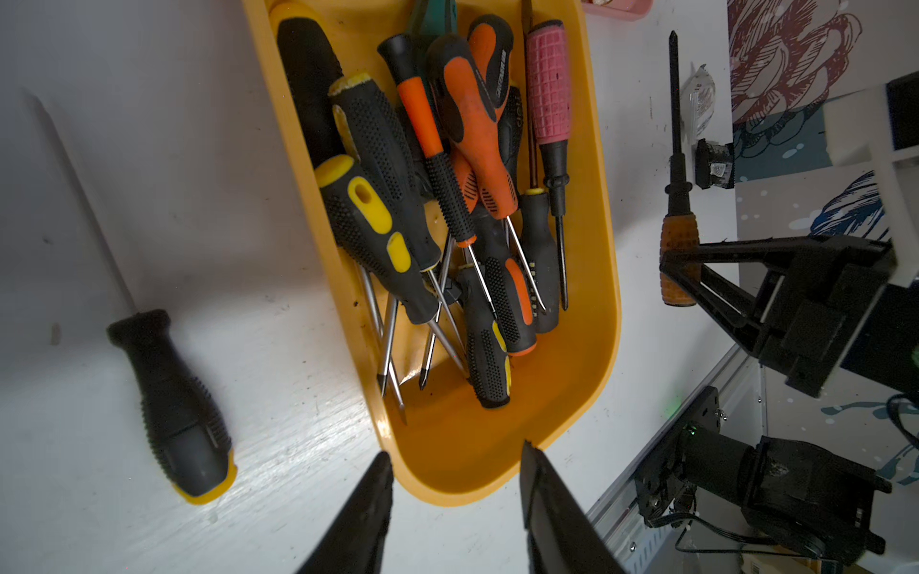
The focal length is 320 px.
**Question:** depth from camera for the yellow cap at (214, 492)
Reply in plain English.
**Answer:** The camera sees the yellow cap at (214, 492) at a depth of 13.1 centimetres.

**Question:** Tell me the along-axis distance from the gripper's tips to the box at (473, 472). Reply in plain English.
**Answer:** Along the gripper's pointing direction, the box at (473, 472) lies ahead of the fingertips by 3.8 centimetres.

**Question:** what's the side-to-side gap from the fingers to the yellow cap at (214, 492)
Reply in plain English.
**Answer:** Seen from the wrist camera, the yellow cap at (214, 492) is offset from the fingertips by 9.9 centimetres to the left.

**Question:** Which way should you move, and how far in each direction, so you point directly at the box at (473, 472)? Reply in plain English.
**Answer:** In the plane normal to the approach direction, the tool must move to align with the box at (473, 472) by 0.8 centimetres to the right and 6.1 centimetres down.

**Question:** Given the wrist camera frame, should the end effector be moved up or down to point directly at the yellow cap at (214, 492)? Reply in plain English.
**Answer:** From the wrist cam's viewpoint, getting the tool on the yellow cap at (214, 492) means going down.

